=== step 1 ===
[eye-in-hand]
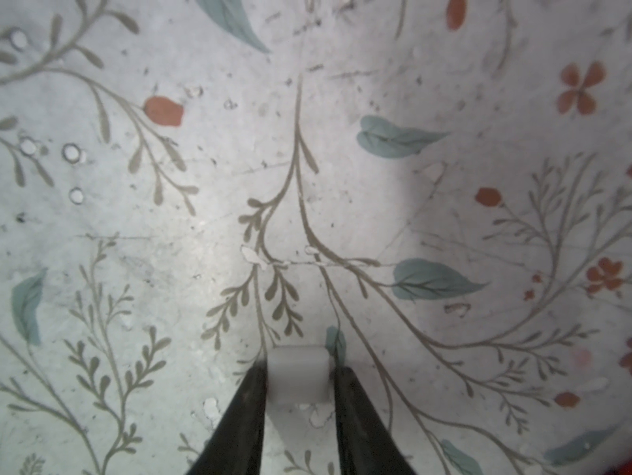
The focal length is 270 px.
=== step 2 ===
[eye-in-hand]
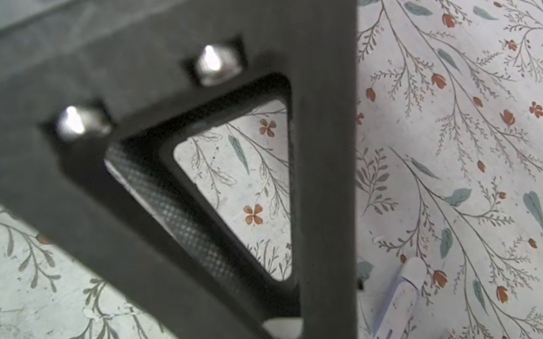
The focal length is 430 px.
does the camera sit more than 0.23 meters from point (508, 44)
yes
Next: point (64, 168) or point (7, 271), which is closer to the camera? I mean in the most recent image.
point (64, 168)
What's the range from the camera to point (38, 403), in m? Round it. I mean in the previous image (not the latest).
~0.09 meters
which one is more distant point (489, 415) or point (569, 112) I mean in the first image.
point (489, 415)
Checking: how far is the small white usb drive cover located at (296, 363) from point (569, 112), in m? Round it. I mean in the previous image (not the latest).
~0.11 meters
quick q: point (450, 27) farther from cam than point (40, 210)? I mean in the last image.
yes
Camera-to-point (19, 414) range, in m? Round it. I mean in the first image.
~0.09 meters
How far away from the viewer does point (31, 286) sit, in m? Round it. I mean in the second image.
~0.25 meters
